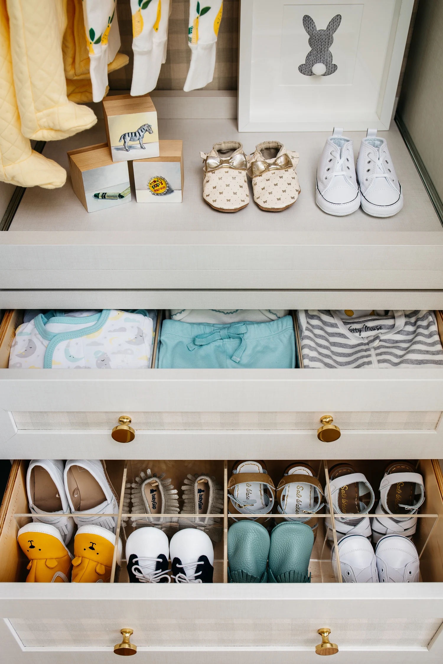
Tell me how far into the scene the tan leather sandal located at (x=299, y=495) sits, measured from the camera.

90.1 centimeters

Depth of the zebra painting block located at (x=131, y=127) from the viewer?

80.7 centimeters

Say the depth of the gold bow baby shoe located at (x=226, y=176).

85.3 centimeters

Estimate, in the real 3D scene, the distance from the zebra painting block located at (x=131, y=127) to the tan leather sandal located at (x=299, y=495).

46.5 centimeters

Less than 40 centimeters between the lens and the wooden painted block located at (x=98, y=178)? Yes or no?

No

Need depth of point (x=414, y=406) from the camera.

77.0 centimeters

